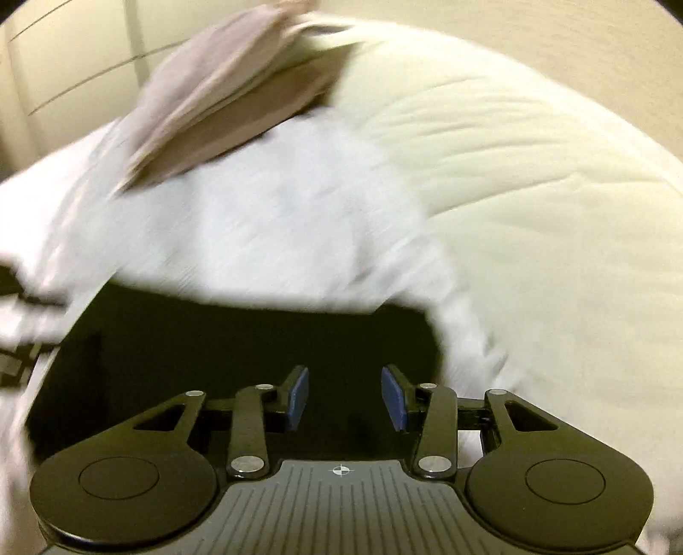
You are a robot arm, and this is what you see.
Question: What distance separates the point at (294, 128) from the camera?
1. 0.565 m
2. 2.136 m
3. 0.291 m
4. 1.099 m
Answer: 1

Question: What distance separates the point at (487, 332) from the camera?
1. 0.260 m
2. 0.561 m
Answer: 1

Question: What distance separates the point at (573, 467) from the camera?
1. 0.088 m
2. 0.125 m
3. 0.061 m
4. 0.043 m
Answer: 4

Question: What distance separates the point at (278, 515) from the camera?
1. 0.088 m
2. 0.010 m
3. 0.042 m
4. 0.020 m
Answer: 3

Question: What distance separates the point at (541, 235) from the camera?
1. 0.439 m
2. 1.676 m
3. 0.225 m
4. 0.858 m
Answer: 3

Question: What distance separates the point at (558, 323) from the camera?
1. 0.818 m
2. 0.409 m
3. 0.205 m
Answer: 3

Question: What depth would a depth sensor at the camera report for the point at (202, 228)?
1. 0.292 m
2. 0.779 m
3. 0.477 m
Answer: 3

Question: What distance separates the point at (541, 235) from the point at (202, 228)?
1. 0.298 m
2. 0.188 m
3. 0.473 m
Answer: 3

